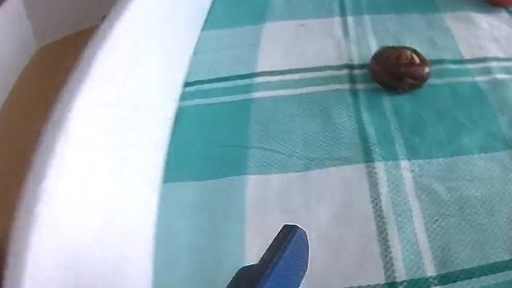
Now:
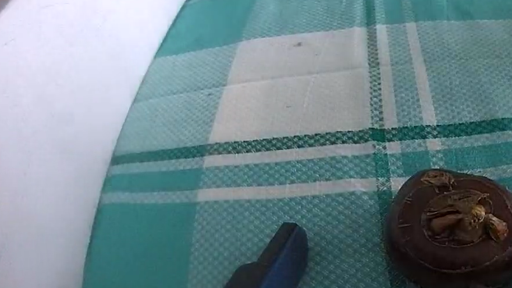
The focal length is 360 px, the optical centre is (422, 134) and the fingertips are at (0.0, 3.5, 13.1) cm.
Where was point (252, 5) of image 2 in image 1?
[267, 3]
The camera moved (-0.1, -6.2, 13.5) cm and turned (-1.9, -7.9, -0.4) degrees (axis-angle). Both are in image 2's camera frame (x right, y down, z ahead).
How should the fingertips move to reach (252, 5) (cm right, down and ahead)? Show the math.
Match in image 1: (267, 3)
Lens distortion: too large to triangulate
Depth by eye ≈ 21.3 cm
Right of the camera ≈ -11.5 cm
Down from the camera ≈ -8.7 cm
From the fingertips = (right, down, depth) − fingertips = (-11.5, -8.7, 21.3) − (0.0, 3.5, 13.1) = (-11.5, -12.2, 8.2) cm
If I closed now, would that point be between the fingertips? no
